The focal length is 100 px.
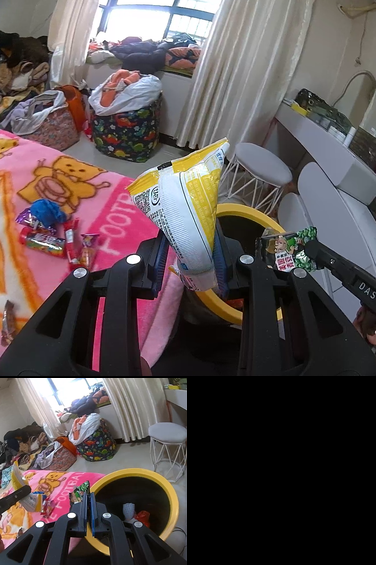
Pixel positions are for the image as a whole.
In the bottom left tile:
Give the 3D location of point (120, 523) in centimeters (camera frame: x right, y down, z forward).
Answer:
(2.1, 4.0, 6.9)

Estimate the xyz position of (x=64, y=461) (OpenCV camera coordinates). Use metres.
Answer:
(-0.443, -0.151, 1.509)

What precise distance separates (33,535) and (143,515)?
420mm

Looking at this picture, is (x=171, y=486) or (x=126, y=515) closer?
(x=171, y=486)

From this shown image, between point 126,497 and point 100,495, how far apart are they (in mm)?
116

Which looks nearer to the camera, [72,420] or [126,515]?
[126,515]

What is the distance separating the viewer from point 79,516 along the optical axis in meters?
0.082

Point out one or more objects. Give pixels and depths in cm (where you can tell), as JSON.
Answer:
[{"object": "small green packet", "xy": [80, 495]}, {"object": "yellow bin", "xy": [170, 492], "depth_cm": 20.7}]

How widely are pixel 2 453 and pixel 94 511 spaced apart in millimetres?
2020

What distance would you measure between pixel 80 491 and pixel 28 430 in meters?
2.032

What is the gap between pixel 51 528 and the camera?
0.068 m

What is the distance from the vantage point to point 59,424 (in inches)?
63.46

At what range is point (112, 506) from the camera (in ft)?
1.243

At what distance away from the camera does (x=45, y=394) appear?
126.3 centimetres

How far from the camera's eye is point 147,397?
77.8 cm

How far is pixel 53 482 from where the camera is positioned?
1.611ft

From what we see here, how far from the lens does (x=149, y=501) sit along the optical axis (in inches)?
12.96
